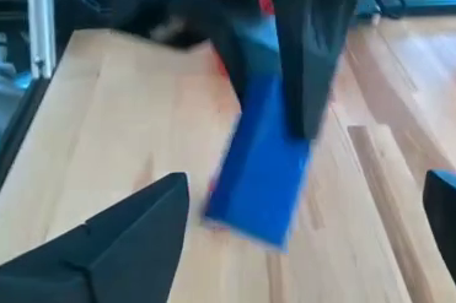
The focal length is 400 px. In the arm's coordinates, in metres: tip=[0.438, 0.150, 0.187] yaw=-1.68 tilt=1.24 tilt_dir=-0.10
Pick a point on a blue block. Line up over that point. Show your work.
Blue block: pixel (253, 198)
Where the gripper would land: below the picture
Offset right in the picture ≈ -0.019 m
Offset up in the picture ≈ 0.021 m
Picture right, in the arm's axes = (cos(yaw), sin(yaw)) = (cos(-1.68), sin(-1.68)) = (-0.109, -0.994)
Picture up, in the arm's axes = (-sin(yaw), cos(yaw)) = (0.994, -0.109)
Move = offset right × picture right + offset up × picture up = -0.019 × (-0.109, -0.994) + 0.021 × (0.994, -0.109) = (0.023, 0.017) m
Target = tip + move = (0.438, 0.150) + (0.023, 0.017) = (0.461, 0.167) m
Length of the move = √(0.023² + 0.017²) = 0.029 m
Already lined up (within 0.02 m)? 0.029 ≥ 0.02, so no
